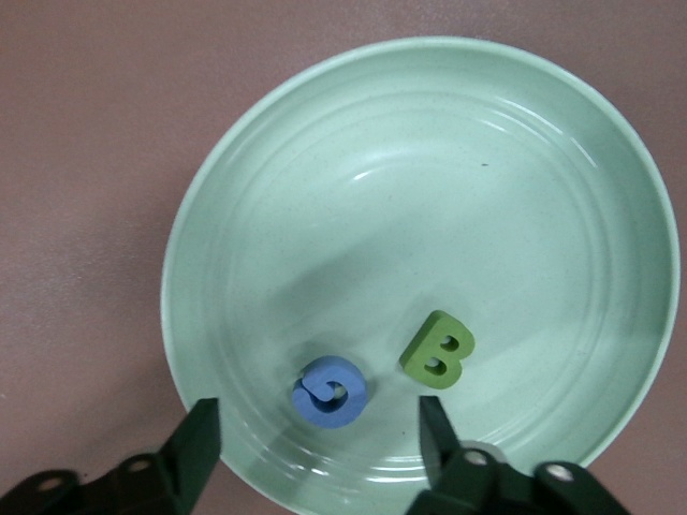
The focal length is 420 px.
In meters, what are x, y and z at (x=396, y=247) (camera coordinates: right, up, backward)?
(0.021, 0.005, -0.173)

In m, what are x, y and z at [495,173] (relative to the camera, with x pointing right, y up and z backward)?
(0.060, 0.035, -0.167)

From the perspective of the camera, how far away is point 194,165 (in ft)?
0.536

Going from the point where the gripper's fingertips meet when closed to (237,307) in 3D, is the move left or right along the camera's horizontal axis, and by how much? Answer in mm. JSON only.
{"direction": "left", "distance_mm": 34}

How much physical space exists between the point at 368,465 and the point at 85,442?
5.14 inches

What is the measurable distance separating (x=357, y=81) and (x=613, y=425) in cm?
17.5

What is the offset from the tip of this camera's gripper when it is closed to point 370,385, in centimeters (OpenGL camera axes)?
(2.2, 0.3, -2.3)

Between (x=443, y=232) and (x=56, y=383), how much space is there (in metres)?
0.181

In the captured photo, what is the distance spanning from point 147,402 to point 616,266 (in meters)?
0.212

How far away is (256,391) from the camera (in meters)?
0.179

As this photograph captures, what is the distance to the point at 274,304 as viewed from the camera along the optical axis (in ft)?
0.574

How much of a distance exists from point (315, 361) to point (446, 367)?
5.7cm

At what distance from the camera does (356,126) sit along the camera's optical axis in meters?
0.158

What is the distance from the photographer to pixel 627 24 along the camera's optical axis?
16.0cm

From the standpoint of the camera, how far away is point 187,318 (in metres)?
0.156

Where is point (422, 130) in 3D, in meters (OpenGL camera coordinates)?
(0.030, 0.050, -0.161)

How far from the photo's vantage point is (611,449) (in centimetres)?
20.7

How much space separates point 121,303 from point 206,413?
0.222 ft

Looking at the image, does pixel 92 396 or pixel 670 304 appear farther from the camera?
pixel 92 396

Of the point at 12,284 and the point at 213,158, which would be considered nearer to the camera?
the point at 213,158

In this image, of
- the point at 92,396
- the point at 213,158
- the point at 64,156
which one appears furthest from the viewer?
the point at 92,396

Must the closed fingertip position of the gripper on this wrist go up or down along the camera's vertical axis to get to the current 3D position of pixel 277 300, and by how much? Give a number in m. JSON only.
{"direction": "up", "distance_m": 0.042}

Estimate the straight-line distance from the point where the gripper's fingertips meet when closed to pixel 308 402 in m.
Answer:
0.017

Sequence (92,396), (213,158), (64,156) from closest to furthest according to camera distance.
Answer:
(213,158)
(64,156)
(92,396)

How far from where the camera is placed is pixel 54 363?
17.9 centimetres

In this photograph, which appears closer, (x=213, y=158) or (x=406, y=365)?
(x=213, y=158)

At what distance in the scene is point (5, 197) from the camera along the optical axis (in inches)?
6.38
